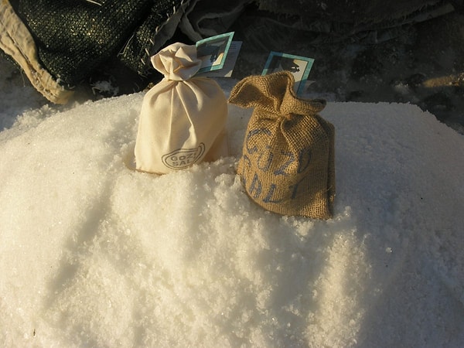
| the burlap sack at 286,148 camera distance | 0.779 m. |
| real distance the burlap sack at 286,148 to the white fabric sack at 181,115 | 0.147 m. |
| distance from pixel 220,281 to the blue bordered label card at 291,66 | 0.283 m. |
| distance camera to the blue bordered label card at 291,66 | 0.846 m. |
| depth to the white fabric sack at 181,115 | 0.840 m. |
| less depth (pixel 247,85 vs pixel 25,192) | Pixel 247,85. |
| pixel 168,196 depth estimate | 0.867 m. |
